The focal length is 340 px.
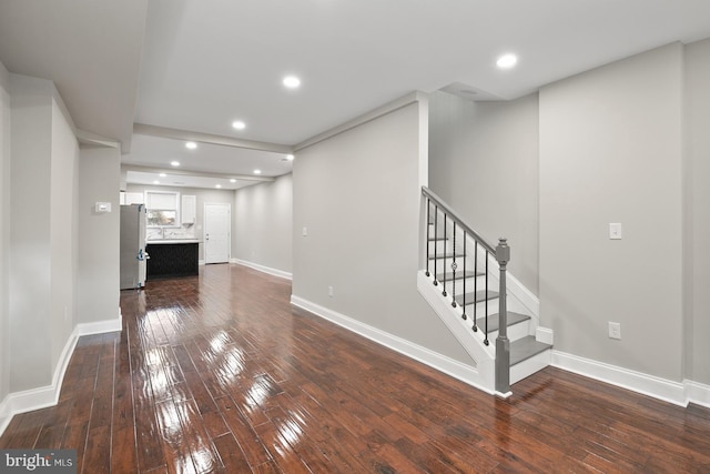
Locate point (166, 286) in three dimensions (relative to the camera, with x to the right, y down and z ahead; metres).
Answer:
(-3.87, 1.03, 6.96)

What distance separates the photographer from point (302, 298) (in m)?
5.22

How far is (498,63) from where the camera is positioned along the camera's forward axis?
2.67m

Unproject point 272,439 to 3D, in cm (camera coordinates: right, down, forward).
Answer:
(-48, 117, 196)

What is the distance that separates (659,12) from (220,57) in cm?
290

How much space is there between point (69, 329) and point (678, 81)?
18.2 feet

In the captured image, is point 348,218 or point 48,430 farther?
point 348,218

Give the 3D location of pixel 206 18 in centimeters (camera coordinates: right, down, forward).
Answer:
(-91, -134, 207)

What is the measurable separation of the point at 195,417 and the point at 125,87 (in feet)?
7.99

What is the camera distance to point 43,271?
7.83 ft

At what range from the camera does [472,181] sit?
153 inches

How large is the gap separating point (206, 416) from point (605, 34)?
366 cm

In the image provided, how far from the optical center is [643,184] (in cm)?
252

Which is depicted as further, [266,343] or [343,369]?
[266,343]

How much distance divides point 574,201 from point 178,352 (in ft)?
12.9

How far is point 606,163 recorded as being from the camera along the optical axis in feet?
8.90

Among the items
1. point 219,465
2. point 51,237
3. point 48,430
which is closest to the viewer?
point 219,465

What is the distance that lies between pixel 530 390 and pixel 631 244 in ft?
4.43

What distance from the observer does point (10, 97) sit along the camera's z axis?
224 cm

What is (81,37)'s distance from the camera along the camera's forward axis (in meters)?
1.84

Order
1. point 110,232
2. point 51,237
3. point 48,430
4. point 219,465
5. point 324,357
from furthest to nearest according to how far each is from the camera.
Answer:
point 110,232, point 324,357, point 51,237, point 48,430, point 219,465

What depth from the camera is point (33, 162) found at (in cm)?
233

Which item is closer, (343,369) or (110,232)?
(343,369)
